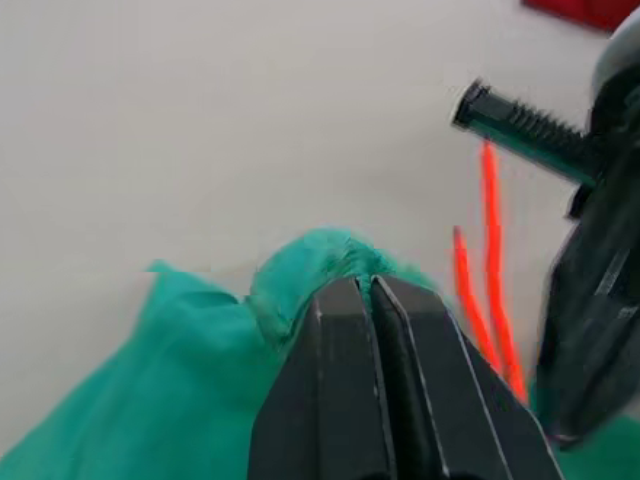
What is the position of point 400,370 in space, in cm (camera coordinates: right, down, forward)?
(0.9, 1.5, 6.8)

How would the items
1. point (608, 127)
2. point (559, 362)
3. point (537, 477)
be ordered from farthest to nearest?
point (608, 127) → point (559, 362) → point (537, 477)

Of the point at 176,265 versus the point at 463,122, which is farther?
the point at 176,265

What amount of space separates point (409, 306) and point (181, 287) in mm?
164

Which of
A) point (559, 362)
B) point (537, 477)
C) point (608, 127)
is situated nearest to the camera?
point (537, 477)

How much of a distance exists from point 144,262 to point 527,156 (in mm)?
160

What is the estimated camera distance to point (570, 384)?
0.11 meters

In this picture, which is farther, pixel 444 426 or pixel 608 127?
pixel 608 127

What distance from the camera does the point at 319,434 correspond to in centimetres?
6.0

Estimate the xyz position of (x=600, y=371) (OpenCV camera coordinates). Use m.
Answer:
(0.053, 0.025, 0.110)

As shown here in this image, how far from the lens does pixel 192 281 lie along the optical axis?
0.760 feet

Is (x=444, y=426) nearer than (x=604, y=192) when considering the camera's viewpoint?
Yes

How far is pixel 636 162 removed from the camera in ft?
0.44

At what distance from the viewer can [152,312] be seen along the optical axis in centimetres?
21.9

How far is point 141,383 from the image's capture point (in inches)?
7.75

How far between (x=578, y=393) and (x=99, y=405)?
0.507ft

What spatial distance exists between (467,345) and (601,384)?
54 mm

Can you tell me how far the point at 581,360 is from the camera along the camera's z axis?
11.2 cm

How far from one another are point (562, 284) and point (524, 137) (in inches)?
1.99

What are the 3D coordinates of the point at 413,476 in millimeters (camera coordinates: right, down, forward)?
(10, 25, 60)

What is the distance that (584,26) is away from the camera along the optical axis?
359 millimetres

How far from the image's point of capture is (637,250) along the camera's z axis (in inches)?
4.76

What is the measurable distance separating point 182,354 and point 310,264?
10.2 centimetres
